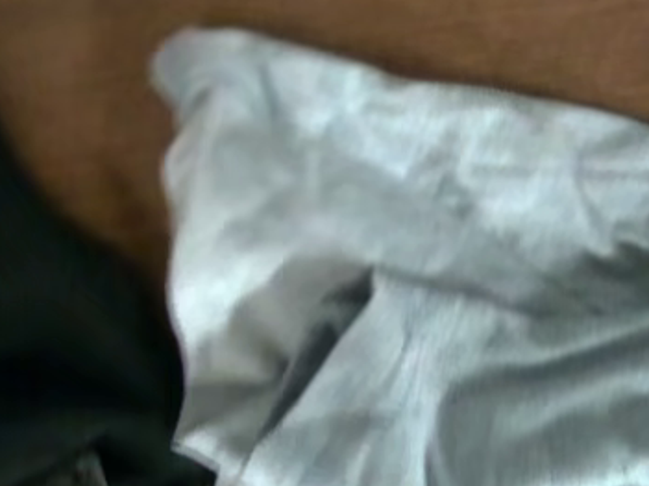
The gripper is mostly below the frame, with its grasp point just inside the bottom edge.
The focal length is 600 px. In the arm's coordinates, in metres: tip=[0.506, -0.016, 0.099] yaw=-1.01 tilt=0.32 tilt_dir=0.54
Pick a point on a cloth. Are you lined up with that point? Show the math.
Cloth: at (509, 294)
Where the gripper would land: (396, 360)
Gap right in the picture ≈ 0.033 m
Gap up in the picture ≈ 0.015 m
Picture right, in the arm's axes = (cos(yaw), sin(yaw)) = (cos(-1.01), sin(-1.01)) = (0.532, -0.847)
Picture up, in the arm's axes = (-sin(yaw), cos(yaw)) = (0.847, 0.532)
Move = gap right * picture right + gap up * picture up = 0.033 * (0.532, -0.847) + 0.015 * (0.847, 0.532) = (0.030, -0.020) m
Goal = tip + move = (0.506, -0.016) + (0.030, -0.020) = (0.536, -0.036) m
Distance to move = sqrt(0.030^2 + (-0.020)^2) = 0.036 m
Lined up (within 0.02 m)? 0.036 >= 0.02, so no
